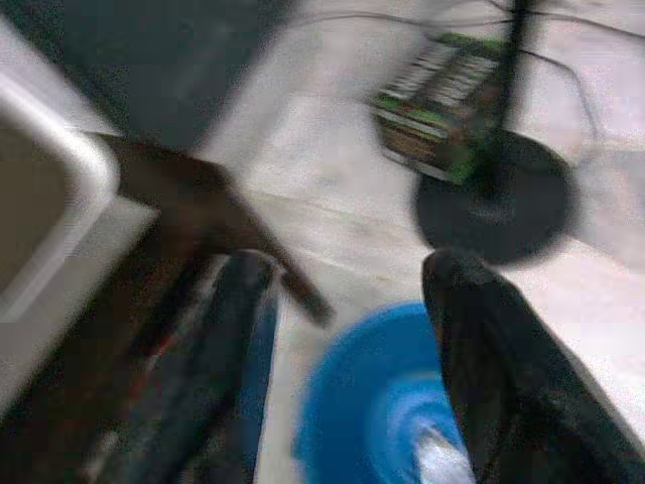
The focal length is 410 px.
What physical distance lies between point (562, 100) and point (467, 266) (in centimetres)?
87.7

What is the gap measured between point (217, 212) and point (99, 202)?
0.399ft

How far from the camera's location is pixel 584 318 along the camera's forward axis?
0.623 meters

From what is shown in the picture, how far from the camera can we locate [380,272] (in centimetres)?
74.9

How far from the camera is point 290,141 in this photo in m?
0.924

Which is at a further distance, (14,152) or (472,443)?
(14,152)

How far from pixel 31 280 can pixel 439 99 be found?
63.7 cm

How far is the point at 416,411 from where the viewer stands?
0.618m

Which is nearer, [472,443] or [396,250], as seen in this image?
[472,443]

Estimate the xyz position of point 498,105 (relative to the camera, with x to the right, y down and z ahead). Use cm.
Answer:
(23.7, -18.0, 55.3)

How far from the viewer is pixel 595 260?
2.147 ft

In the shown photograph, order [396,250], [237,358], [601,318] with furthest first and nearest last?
1. [396,250]
2. [601,318]
3. [237,358]

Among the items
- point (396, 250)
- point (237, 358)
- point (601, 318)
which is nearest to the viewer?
point (237, 358)

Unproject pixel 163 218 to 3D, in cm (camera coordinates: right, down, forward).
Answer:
(-14.3, -1.8, 36.5)

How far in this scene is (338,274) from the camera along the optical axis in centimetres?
76.7

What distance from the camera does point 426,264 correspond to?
0.321 ft

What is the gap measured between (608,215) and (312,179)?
21.18 inches

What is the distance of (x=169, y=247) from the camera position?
13.75 inches

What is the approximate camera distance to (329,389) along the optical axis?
47.5 cm

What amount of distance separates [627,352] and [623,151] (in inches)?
14.03

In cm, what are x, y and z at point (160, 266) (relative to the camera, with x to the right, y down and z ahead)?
(-13.6, 2.4, 34.1)

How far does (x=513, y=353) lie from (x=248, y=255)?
55 mm

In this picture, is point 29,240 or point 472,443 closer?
point 472,443
